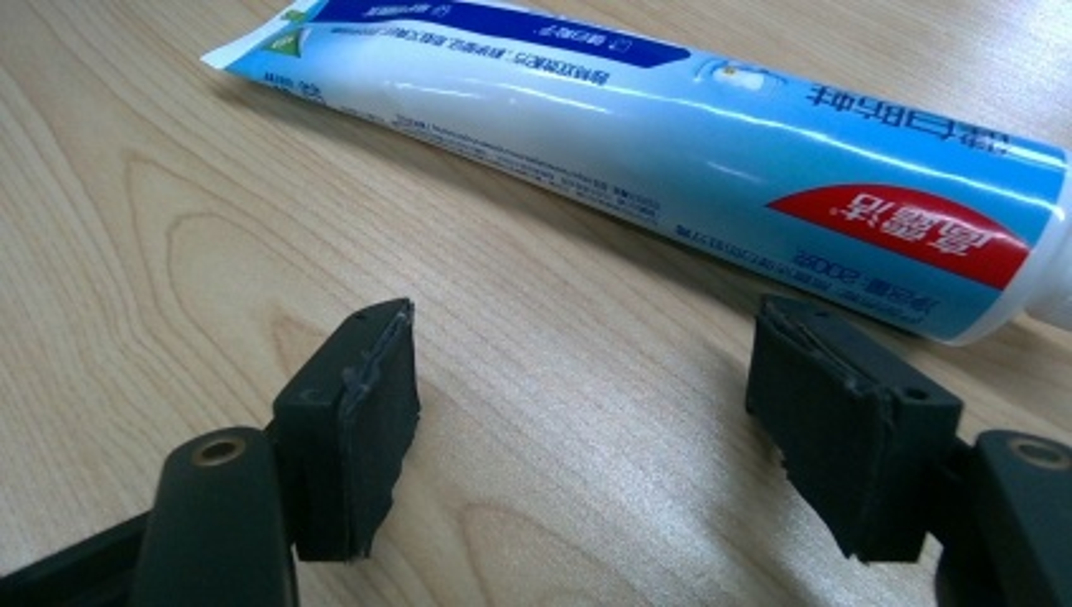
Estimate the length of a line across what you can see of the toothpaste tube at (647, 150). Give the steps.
Physical size ≈ 3.6 cm
Edge pixels: (629, 222), (675, 46)
Apparent size = √((675 − 629)² + (222 − 46)²) = 182 px
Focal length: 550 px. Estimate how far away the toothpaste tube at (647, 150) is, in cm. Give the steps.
Depth = focal length × physical size ÷ apparent size = 550 × 3.6 ÷ 182 = 10.9 cm
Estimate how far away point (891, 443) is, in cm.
6.1
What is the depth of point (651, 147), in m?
0.105
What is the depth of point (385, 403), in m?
0.076
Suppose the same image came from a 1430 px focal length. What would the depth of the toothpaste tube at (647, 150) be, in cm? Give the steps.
Depth = focal length × physical size ÷ apparent size = 1430 × 3.6 ÷ 182 = 28.3 cm
